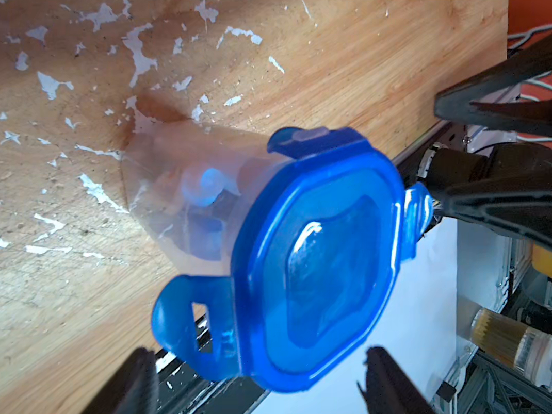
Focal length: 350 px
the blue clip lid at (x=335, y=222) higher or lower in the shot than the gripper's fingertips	Higher
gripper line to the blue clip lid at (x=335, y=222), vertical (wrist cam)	0.023 metres up
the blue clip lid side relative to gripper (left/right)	Right
